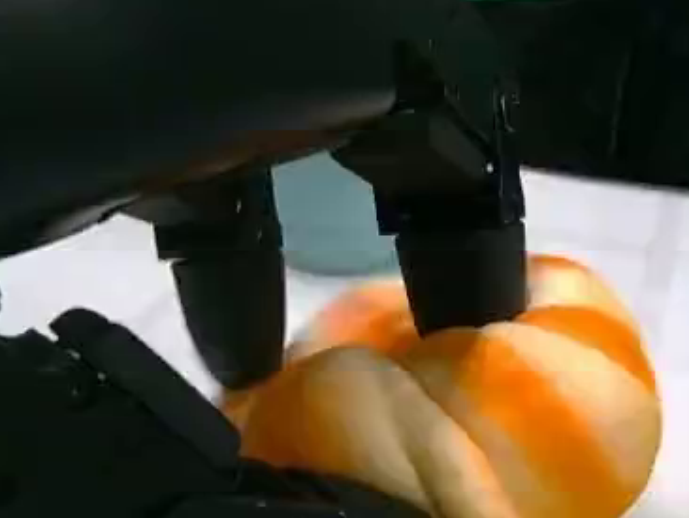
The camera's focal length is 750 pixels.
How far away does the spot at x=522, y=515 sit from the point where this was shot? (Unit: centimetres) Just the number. 12.3
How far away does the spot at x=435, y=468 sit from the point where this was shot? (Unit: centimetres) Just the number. 12.0
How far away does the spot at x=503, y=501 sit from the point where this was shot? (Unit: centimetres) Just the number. 12.2
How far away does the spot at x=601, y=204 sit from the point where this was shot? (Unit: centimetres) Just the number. 39.6
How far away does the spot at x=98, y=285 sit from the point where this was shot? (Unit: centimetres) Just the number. 32.0
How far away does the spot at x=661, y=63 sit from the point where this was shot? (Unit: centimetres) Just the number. 56.5
